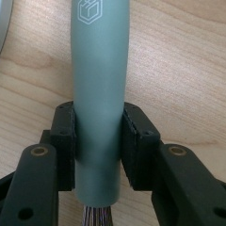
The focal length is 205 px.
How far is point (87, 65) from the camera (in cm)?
7.3
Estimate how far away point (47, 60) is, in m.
0.10
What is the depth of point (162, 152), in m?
0.07
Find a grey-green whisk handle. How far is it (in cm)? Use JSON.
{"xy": [99, 85], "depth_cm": 7.4}
